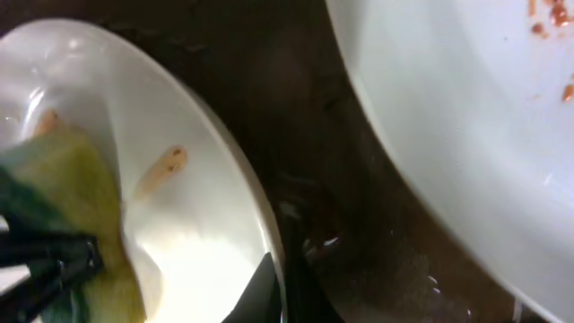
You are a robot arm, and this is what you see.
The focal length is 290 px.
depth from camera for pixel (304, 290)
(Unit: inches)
About 2.7 in.

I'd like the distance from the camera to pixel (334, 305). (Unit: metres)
Approximately 0.097 m.

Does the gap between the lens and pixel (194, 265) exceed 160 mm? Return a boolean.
false

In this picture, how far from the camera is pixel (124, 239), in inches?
Around 5.3 in.

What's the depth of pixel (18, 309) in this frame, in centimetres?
That's 11.0 cm.

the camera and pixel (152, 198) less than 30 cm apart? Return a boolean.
true

